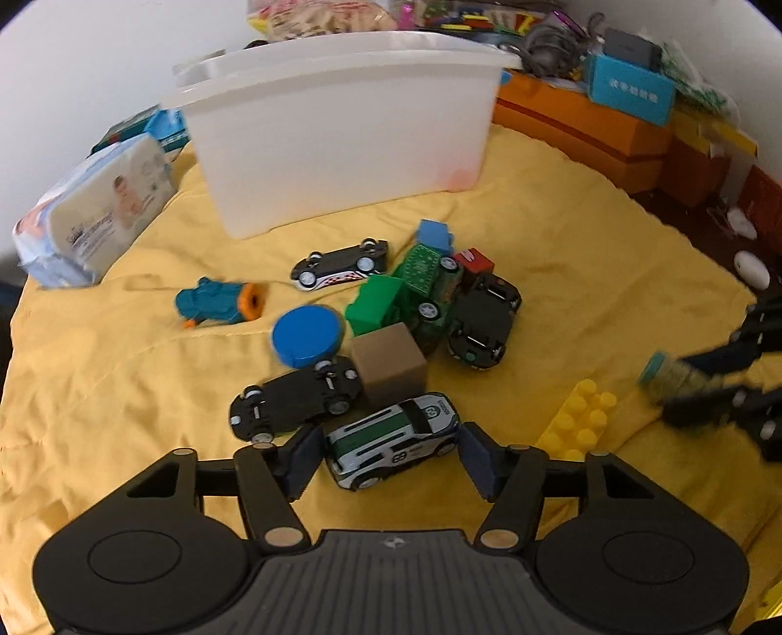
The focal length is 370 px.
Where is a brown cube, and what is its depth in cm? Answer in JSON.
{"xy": [391, 365], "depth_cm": 16.2}
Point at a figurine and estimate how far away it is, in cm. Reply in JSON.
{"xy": [666, 375], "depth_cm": 15.3}
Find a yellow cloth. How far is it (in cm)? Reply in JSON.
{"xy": [537, 273], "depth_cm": 23.3}
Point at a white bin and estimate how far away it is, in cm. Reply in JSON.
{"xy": [341, 137], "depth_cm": 23.4}
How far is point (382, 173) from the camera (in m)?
0.276
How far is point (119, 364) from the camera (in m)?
0.189
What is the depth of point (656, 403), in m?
0.162
